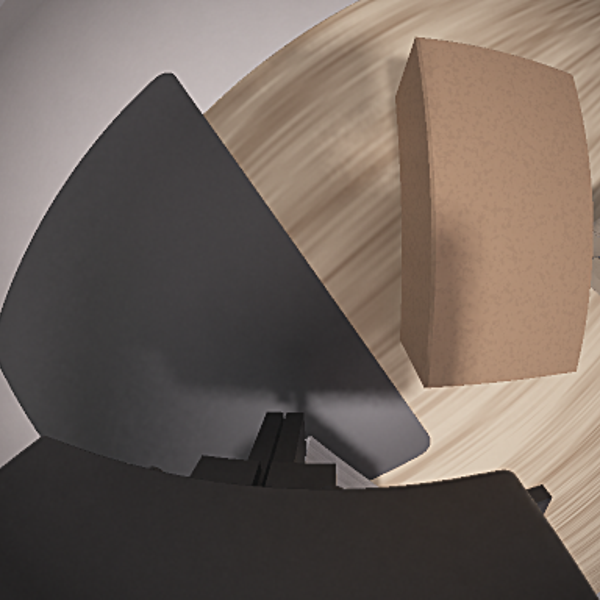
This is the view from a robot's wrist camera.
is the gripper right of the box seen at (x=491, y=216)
no
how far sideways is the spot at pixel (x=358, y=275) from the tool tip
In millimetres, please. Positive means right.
25
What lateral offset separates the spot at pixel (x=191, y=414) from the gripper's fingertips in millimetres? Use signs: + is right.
-49
